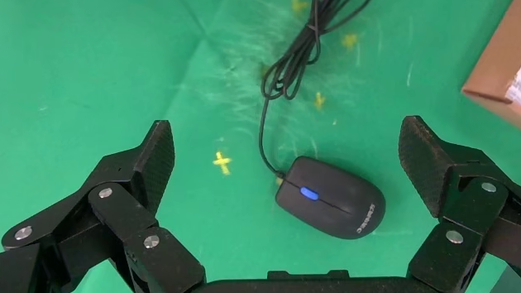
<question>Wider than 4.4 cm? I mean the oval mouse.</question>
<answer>yes</answer>
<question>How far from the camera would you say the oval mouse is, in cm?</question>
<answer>30.8 cm from the camera.</answer>
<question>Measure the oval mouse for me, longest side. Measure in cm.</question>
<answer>10.4 cm.</answer>
